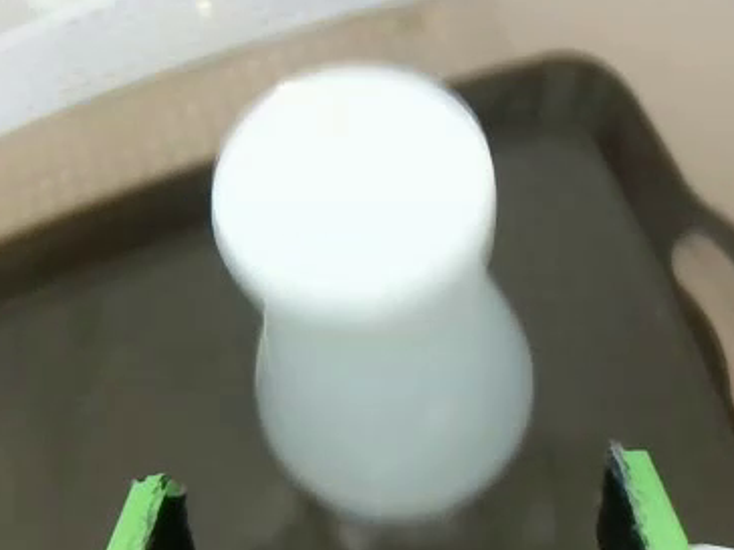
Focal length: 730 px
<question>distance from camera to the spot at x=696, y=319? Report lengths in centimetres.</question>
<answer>28.6</answer>
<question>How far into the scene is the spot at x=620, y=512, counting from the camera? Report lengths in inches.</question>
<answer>4.7</answer>
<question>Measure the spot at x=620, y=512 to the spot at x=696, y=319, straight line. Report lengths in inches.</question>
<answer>7.6</answer>
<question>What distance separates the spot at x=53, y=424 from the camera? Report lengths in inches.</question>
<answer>11.7</answer>
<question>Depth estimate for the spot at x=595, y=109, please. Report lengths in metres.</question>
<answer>0.314</answer>
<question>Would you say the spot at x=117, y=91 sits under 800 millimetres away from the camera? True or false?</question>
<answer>true</answer>
